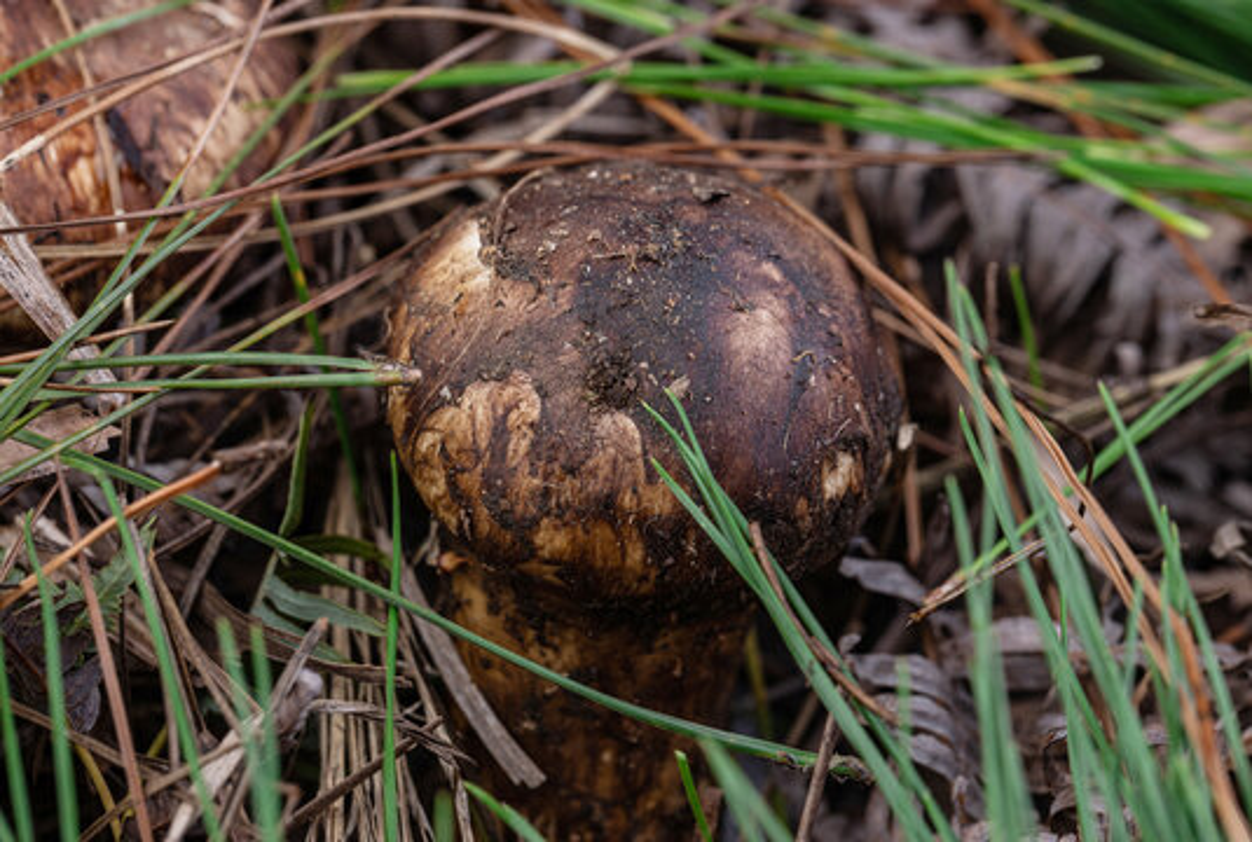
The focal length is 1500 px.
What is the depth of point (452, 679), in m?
0.207
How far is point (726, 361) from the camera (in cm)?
17.9
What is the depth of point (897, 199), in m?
0.281
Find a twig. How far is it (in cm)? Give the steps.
Position in the image: (810, 639)
Edge pixels: (750, 525), (888, 723)
Span in pixels = √((888 - 750)² + (723 - 525)²) = 241 px
True span ≈ 2.7 cm
Depth = focal length · true span / span in pixels = 1500 · 2.7 / 241 = 16.8 cm
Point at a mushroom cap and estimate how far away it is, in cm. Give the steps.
Position in the image: (614, 347)
Edge pixels: (394, 356), (899, 408)
Span in pixels = √((899 - 394)² + (408 - 356)²) = 508 px
True span ≈ 6.2 cm
Depth = focal length · true span / span in pixels = 1500 · 6.2 / 508 = 18.3 cm
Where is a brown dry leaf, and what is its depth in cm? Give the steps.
Position in the image: (930, 716)
Edge pixels: (876, 653), (981, 808)
Span in pixels = √((981 - 876)² + (808 - 653)²) = 187 px
True span ≈ 2.7 cm
Depth = focal length · true span / span in pixels = 1500 · 2.7 / 187 = 21.7 cm
